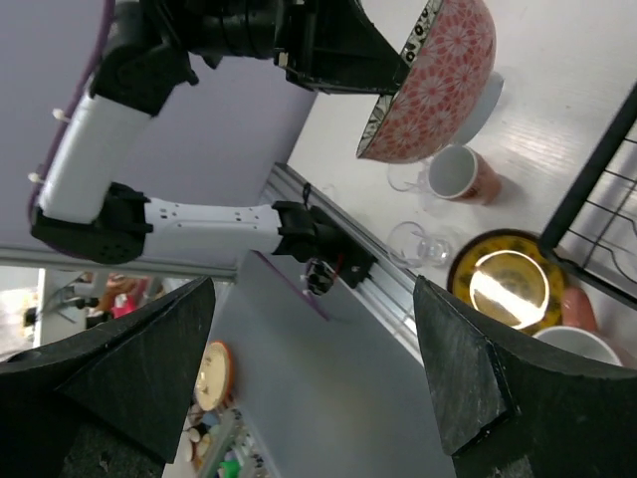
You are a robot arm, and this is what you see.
To fit around the salmon-pink mug at (461, 176), the fingers should spread 2.5 inches.
Between the pink bowl at (450, 47) and the yellow patterned plate at (501, 274), the distance is 14.8 inches.
The estimate for the length of the salmon-pink mug at (461, 176) is 3.7 inches.
